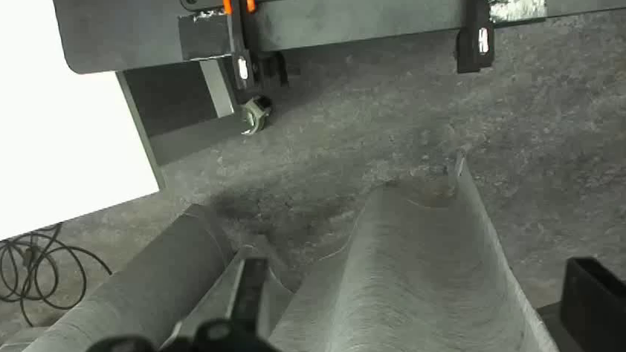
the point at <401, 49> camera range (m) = 1.48
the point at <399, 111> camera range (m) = 1.52
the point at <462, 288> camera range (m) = 0.84
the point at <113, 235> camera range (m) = 1.83
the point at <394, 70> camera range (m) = 1.49
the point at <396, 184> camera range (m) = 1.56
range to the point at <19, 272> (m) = 2.04
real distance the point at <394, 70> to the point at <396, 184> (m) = 0.32
